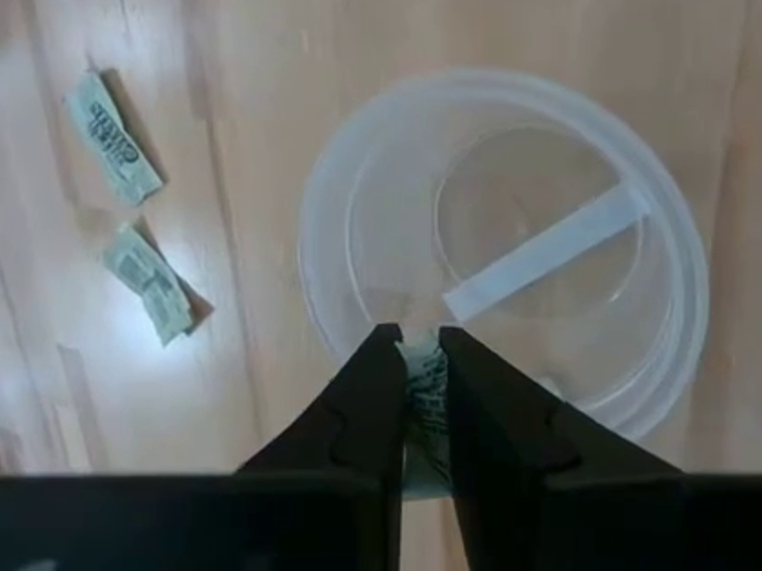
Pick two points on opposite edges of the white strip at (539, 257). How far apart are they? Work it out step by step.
Physical span ≈ 7.6 cm
Edges: (452, 311), (635, 198)
Apparent span = √((635 − 452)² + (311 − 198)²) = 215 px
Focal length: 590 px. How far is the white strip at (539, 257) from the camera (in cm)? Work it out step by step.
Depth = focal length × physical span / apparent span = 590 × 7.6 / 215 = 20.9 cm
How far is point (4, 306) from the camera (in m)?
0.397
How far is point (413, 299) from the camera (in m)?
0.233
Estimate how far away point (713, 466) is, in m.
0.198
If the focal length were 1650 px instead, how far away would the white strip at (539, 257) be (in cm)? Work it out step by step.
Depth = focal length × physical span / apparent span = 1650 × 7.6 / 215 = 58.3 cm
